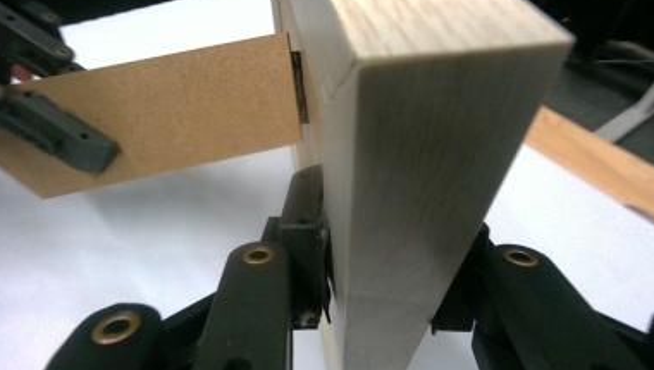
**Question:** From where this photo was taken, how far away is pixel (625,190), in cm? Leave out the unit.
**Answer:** 32.0

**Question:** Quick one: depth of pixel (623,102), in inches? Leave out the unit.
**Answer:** 56.4

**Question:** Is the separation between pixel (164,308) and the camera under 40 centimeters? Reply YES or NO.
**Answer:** YES

